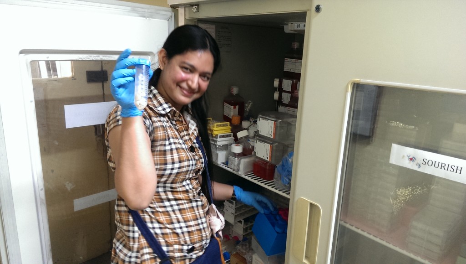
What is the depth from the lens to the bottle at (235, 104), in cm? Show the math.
Edges: (231, 86), (230, 121)
Actual span across the line of sight ≈ 16.0 cm
Span in pixels = √((231 - 230)² + (121 - 86)²) = 35 px
Focal length ≈ 350 px
Depth = focal length × actual span / span in pixels = 350 × 16.0 / 35 = 160.0 cm
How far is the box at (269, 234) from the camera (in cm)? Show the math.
Edges: (269, 212), (269, 256)
Actual span across the line of sight ≈ 16.1 cm
Span in pixels = 256 - 212 = 44 px
Depth = focal length × actual span / span in pixels = 350 × 16.1 / 44 = 128.1 cm
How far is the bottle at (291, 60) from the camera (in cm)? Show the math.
Edges: (294, 41), (291, 78)
Actual span across the line of sight ≈ 16.2 cm
Span in pixels = √((294 - 291)² + (78 - 41)²) = 37 px
Depth = focal length × actual span / span in pixels = 350 × 16.2 / 37 = 153.2 cm
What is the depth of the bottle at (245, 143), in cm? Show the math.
Edges: (238, 131), (251, 154)
Actual span across the line of sight ≈ 10.3 cm
Span in pixels = √((251 - 238)² + (154 - 131)²) = 26 px
Depth = focal length × actual span / span in pixels = 350 × 10.3 / 26 = 138.7 cm
